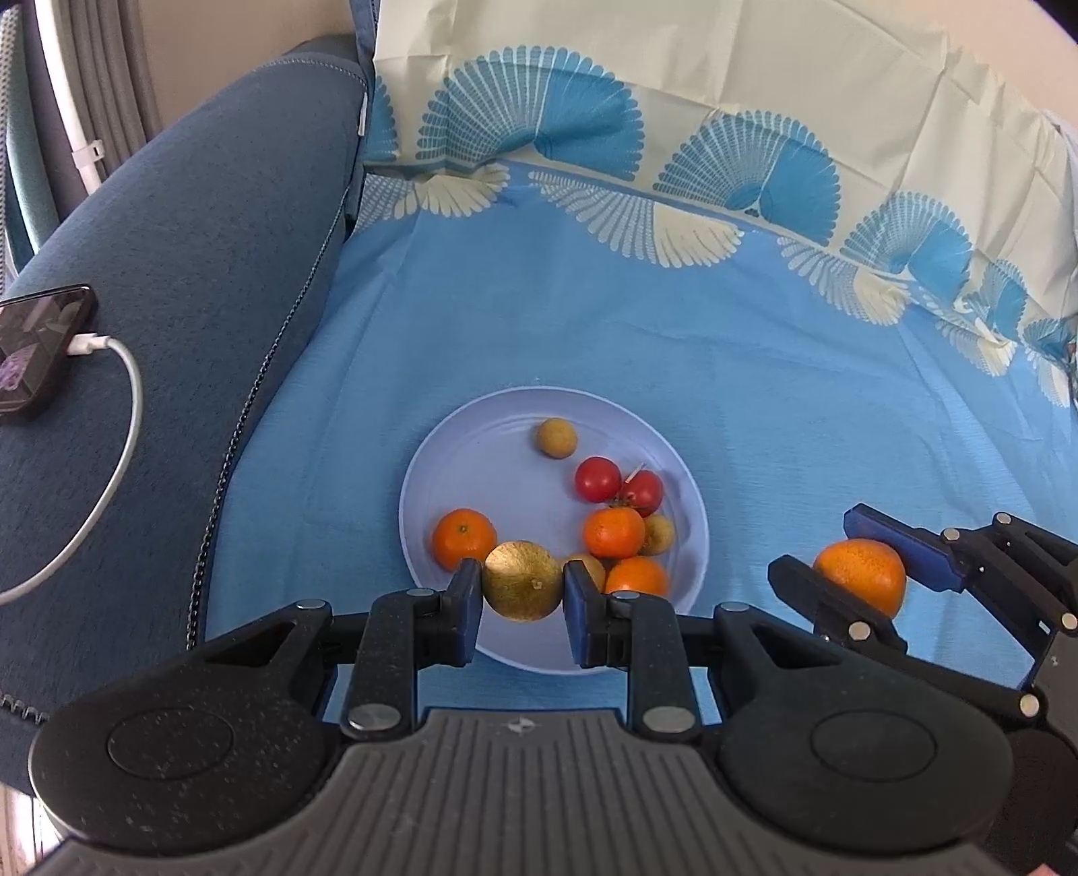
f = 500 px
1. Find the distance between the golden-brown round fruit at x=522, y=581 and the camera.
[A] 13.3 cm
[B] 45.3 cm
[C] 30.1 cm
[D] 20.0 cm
A
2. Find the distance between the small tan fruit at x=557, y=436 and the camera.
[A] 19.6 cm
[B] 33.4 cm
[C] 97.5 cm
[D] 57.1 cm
B
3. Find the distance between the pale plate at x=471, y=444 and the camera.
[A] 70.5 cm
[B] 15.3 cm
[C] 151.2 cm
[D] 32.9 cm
D
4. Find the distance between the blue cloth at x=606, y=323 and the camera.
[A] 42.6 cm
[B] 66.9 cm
A
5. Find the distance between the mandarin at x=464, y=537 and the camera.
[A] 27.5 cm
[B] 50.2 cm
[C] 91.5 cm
A
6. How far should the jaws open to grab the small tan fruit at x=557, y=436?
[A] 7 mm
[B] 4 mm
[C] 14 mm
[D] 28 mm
D
